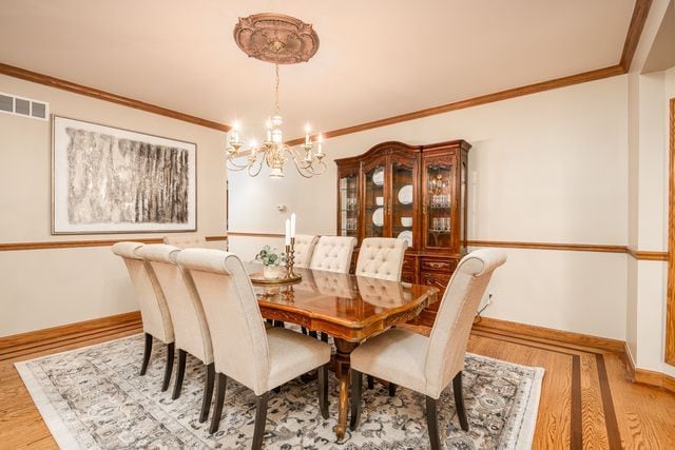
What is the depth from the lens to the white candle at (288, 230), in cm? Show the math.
Edge pixels: (288, 218), (288, 244)
Physical span across the line of sight ≈ 18.8 cm
Span in the image = 244 − 218 = 26 px
Focal length ≈ 330 px
Distance from the camera = focal length × physical span / span in the image = 330 × 18.8 / 26 = 238.6 cm
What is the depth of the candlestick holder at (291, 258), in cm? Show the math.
Edge pixels: (290, 237), (296, 280)
Physical span across the line of sight ≈ 32.7 cm
Span in the image = √((296 − 290)² + (280 − 237)²) = 43 px
Distance from the camera = focal length × physical span / span in the image = 330 × 32.7 / 43 = 251.0 cm
